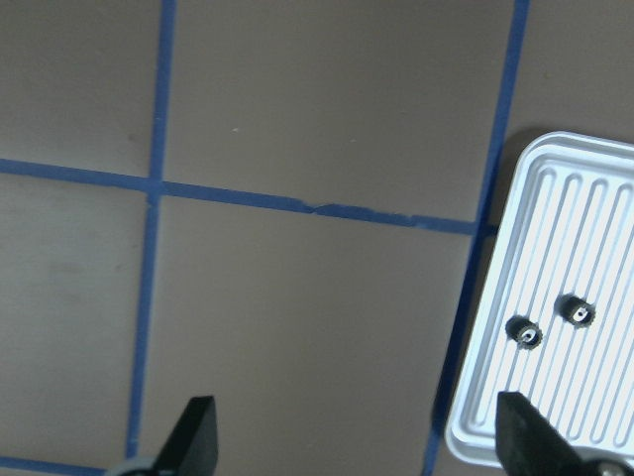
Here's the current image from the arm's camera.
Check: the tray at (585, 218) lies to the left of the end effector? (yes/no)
No

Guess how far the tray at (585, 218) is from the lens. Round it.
13 inches

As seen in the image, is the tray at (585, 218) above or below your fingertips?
Above

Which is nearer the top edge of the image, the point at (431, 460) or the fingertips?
The fingertips

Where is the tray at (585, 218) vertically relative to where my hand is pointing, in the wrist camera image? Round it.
2 inches up

